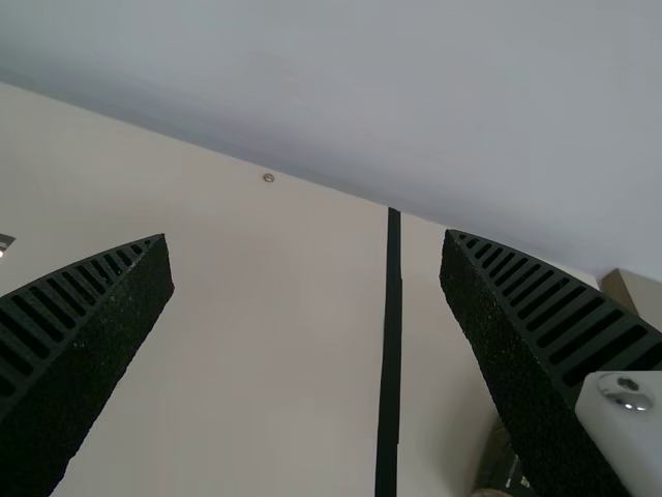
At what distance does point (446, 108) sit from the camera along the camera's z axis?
487mm

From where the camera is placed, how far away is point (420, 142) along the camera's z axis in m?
0.524

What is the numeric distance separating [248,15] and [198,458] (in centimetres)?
43.1

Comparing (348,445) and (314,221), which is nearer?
(348,445)

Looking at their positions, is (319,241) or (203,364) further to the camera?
(319,241)

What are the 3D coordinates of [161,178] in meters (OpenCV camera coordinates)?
(-0.191, -0.078, 0.455)

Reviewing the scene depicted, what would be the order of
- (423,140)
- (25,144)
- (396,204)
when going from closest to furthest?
(25,144) → (423,140) → (396,204)

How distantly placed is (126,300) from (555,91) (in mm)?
507

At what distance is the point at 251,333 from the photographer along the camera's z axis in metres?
0.370

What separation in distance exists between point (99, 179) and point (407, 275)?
353 millimetres

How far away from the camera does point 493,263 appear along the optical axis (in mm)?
97

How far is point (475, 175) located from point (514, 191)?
63 millimetres

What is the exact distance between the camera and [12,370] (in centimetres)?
6.8

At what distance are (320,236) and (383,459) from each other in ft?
0.788

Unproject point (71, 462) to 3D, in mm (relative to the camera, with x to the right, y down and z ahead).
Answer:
(-176, 145, 272)

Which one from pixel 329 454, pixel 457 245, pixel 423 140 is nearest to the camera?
pixel 457 245

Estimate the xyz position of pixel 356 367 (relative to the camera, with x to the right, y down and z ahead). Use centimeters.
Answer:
(2.3, 11.1, 38.1)

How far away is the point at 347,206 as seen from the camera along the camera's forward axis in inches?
20.52

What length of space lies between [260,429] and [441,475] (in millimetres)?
159

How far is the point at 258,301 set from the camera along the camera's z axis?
1.290 ft

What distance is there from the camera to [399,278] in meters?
0.470

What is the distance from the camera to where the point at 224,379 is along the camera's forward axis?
0.336 meters

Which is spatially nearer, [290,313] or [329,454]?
[329,454]
